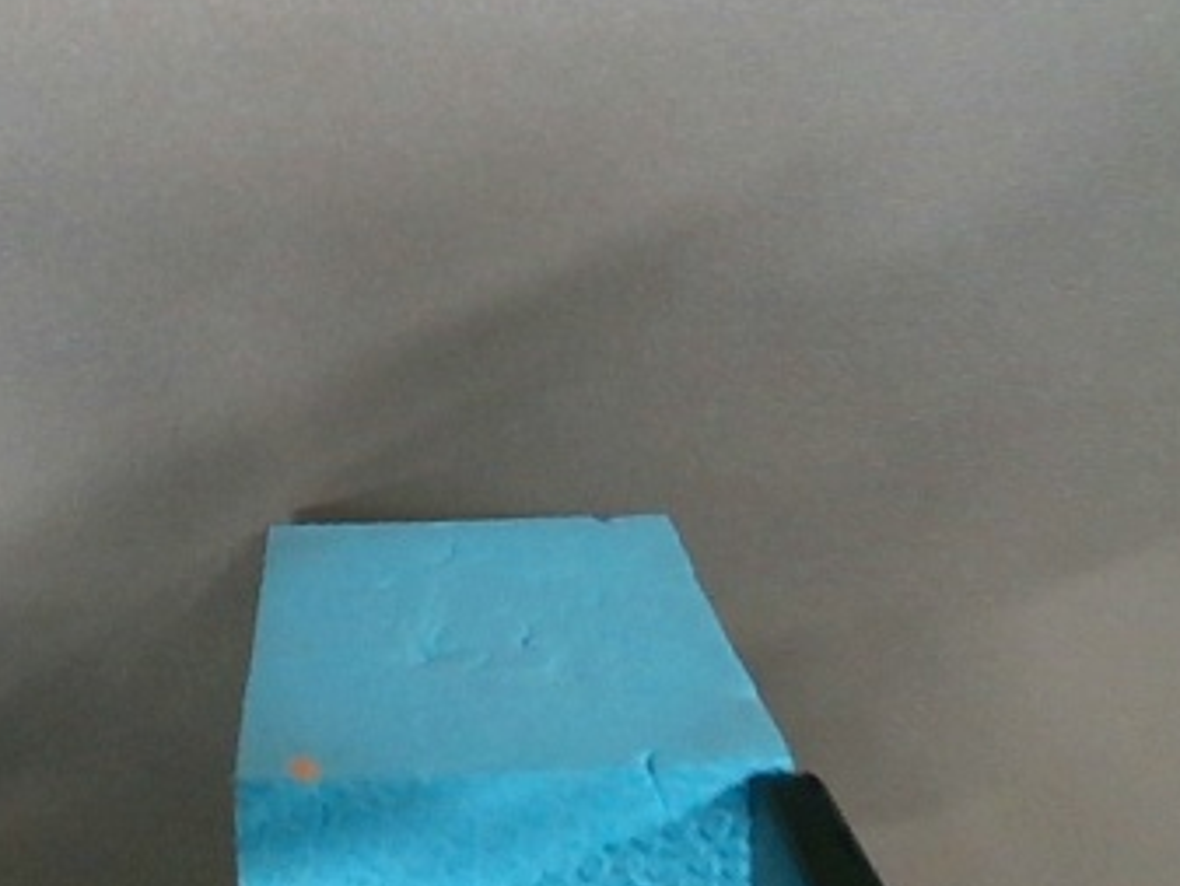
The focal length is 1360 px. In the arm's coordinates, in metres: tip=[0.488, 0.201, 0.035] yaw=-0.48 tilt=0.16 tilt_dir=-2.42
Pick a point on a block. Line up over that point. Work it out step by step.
Block: pixel (509, 730)
Where the gripper would land: (353, 792)
Offset right in the picture: about 0.019 m
Offset up in the picture: about 0.018 m
Picture right, in the arm's axes = (cos(yaw), sin(yaw)) = (cos(-0.48), sin(-0.48)) = (0.887, -0.462)
Picture up, in the arm's axes = (-sin(yaw), cos(yaw)) = (0.462, 0.887)
Move = offset right * picture right + offset up * picture up = 0.019 * (0.887, -0.462) + 0.018 * (0.462, 0.887) = (0.025, 0.007) m
Goal = tip + move = (0.488, 0.201) + (0.025, 0.007) = (0.513, 0.208) m
Distance to move = sqrt(0.025^2 + 0.007^2) = 0.026 m
Lined up before moving (within 0.02 m)? 0.026 >= 0.02, so no
